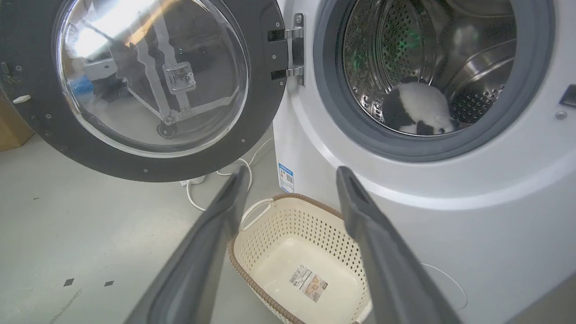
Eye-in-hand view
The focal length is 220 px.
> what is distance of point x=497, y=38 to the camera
~47.9 centimetres
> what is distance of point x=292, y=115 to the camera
~54.9 centimetres
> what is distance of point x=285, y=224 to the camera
~61.5 centimetres
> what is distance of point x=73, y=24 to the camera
~27.9 centimetres
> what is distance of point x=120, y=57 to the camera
~31.6 centimetres
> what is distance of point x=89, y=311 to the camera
~50.7 centimetres
